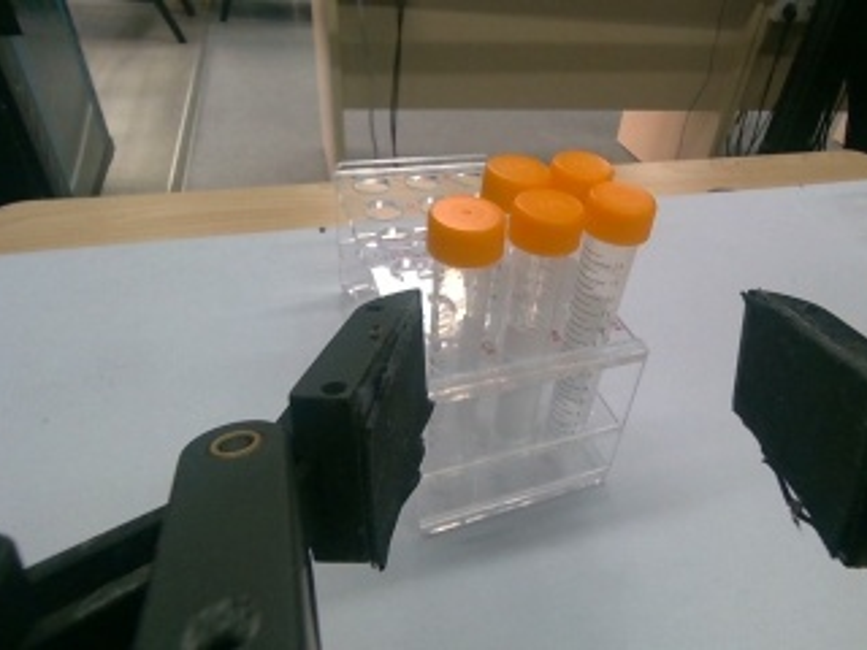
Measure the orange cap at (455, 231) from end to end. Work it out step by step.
Physical span ≈ 1.9 cm
Opposite edges: (429, 231), (502, 231)
Span in the image = 502 - 429 = 73 px
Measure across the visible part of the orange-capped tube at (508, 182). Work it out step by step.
Physical span ≈ 2.0 cm
Opposite edges: (483, 182), (548, 182)
Span in the image = 548 - 483 = 65 px
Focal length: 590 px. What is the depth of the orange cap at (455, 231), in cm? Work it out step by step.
Distance = focal length × physical span / span in the image = 590 × 1.9 / 73 = 15.4 cm
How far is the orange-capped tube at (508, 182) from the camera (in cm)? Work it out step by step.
Distance = focal length × physical span / span in the image = 590 × 2.0 / 65 = 18.2 cm
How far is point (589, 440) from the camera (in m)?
0.221
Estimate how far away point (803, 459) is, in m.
0.085
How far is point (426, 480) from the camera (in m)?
0.208
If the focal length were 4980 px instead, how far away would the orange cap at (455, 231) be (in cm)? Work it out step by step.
Distance = focal length × physical span / span in the image = 4980 × 1.9 / 73 = 129.6 cm
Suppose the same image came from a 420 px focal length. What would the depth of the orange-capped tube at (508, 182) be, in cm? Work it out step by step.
Distance = focal length × physical span / span in the image = 420 × 2.0 / 65 = 12.9 cm
